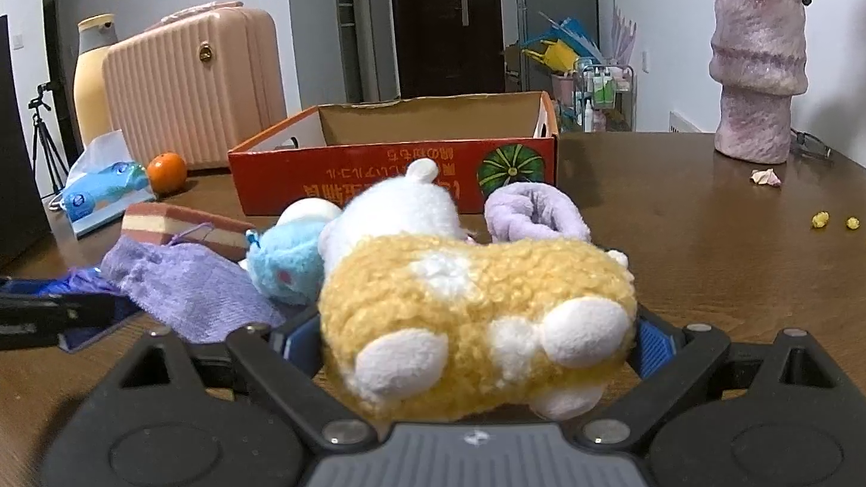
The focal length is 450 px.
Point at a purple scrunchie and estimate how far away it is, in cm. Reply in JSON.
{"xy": [518, 212], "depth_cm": 29.2}
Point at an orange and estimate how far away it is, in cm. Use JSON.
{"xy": [167, 171], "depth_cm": 51.3}
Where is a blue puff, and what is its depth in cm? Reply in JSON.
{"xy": [286, 268], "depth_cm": 22.0}
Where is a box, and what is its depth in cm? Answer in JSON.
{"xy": [485, 141], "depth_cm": 37.9}
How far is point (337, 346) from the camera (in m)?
0.102
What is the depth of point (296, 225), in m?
0.231
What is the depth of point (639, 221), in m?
0.377
